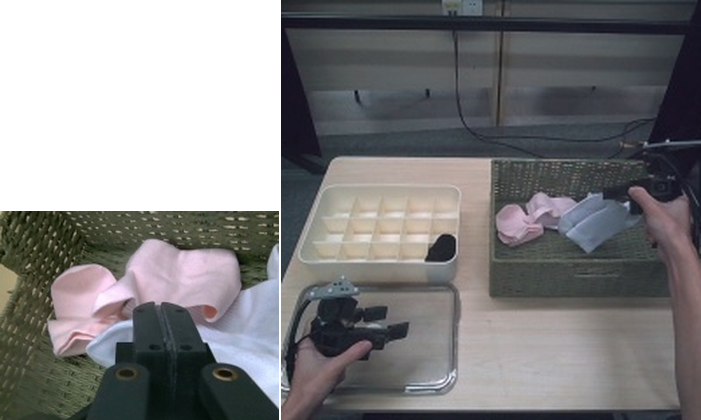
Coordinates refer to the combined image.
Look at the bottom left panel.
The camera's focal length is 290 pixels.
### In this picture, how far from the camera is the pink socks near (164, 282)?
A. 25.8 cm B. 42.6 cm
A.

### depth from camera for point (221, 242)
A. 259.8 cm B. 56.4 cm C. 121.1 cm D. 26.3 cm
D.

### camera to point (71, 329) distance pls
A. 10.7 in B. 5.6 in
A.

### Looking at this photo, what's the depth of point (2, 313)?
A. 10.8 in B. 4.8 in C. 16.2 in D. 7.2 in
A.

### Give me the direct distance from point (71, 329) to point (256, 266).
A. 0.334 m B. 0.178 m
B.

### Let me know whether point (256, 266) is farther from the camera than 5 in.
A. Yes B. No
A.

